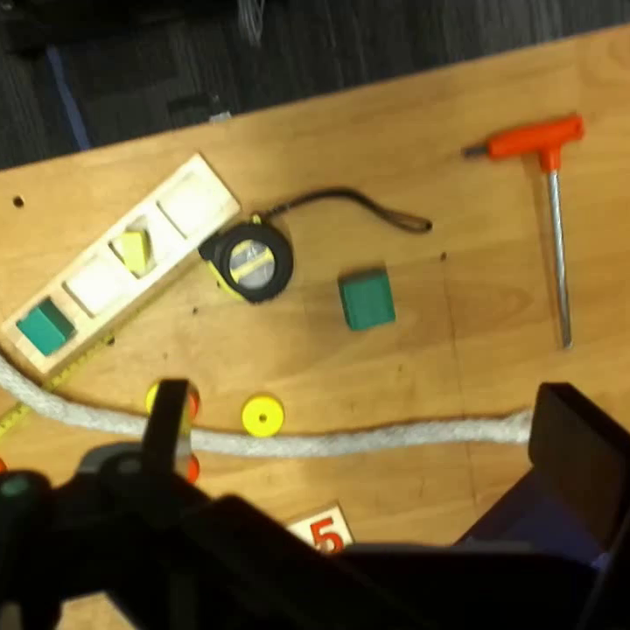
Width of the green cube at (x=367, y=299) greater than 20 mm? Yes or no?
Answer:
Yes.
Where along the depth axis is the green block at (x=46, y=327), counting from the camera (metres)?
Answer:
0.512 m.
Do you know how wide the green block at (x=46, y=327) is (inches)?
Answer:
1.4 in.
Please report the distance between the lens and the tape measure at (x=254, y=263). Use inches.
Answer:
19.8 in.
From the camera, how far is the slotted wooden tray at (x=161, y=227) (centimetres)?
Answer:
52.1 cm.
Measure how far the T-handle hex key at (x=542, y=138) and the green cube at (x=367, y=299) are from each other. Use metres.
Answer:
0.184 m.
